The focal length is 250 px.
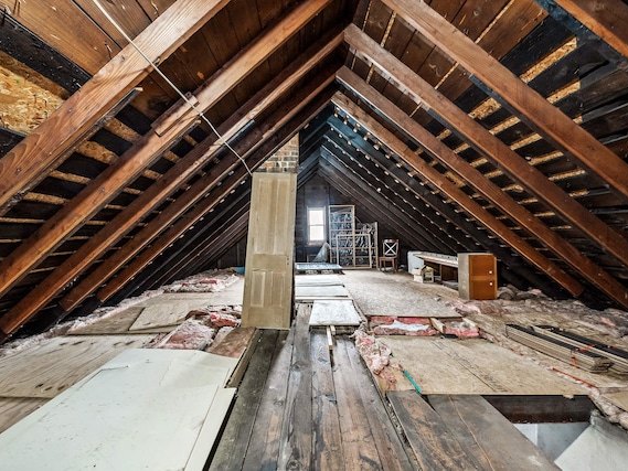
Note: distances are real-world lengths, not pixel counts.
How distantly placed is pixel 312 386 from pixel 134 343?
2058 mm

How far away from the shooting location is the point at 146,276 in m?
4.04

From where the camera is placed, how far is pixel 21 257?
1.60 meters

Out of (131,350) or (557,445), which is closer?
(131,350)

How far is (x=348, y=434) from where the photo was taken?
4.60 feet

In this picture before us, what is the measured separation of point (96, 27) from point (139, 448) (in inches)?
76.3

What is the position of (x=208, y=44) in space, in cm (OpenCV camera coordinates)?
(-64, -115, 145)

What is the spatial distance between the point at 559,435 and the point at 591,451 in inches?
23.9

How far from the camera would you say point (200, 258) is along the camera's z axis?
6070 millimetres

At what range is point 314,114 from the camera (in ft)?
11.0

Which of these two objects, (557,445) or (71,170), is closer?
(71,170)

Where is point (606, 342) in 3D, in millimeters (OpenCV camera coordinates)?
(3015, 1112, 2777)

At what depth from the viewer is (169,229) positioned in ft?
10.7

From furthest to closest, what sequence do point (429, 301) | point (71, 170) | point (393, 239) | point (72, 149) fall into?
point (393, 239) > point (429, 301) > point (71, 170) > point (72, 149)

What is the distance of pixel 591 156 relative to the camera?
171cm

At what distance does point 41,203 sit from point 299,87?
259 cm

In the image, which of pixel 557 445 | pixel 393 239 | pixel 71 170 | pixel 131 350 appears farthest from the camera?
pixel 393 239

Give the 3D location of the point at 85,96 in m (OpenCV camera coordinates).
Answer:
(-1.03, -0.63, 1.05)

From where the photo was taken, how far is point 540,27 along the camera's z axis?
4.73ft

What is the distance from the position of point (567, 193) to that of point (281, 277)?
2.86 meters

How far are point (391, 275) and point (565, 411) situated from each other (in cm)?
539

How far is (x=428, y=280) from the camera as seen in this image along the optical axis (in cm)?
613
